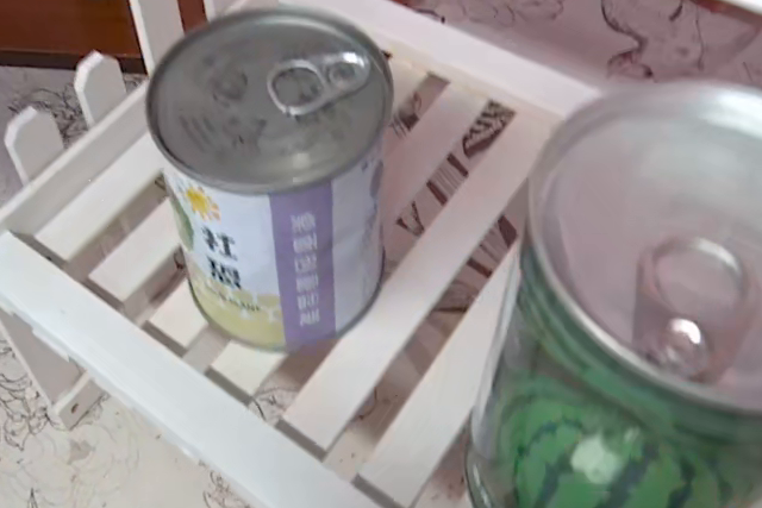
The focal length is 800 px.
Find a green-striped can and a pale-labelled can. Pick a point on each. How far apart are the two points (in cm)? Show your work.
Green-striped can: pixel (717, 306), depth ≈ 15.2 cm
Pale-labelled can: pixel (273, 98), depth ≈ 24.3 cm
Offset in the image plane ≈ 10.1 cm
Depth offset = 24.3 - 15.2 = 9.1 cm
Distance = √(offset in the image plane² + depth offset²) = √(10.1² + 9.1²) = 13.6 cm
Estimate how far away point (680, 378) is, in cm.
14.2
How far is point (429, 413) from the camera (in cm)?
26.7
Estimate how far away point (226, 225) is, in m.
0.23
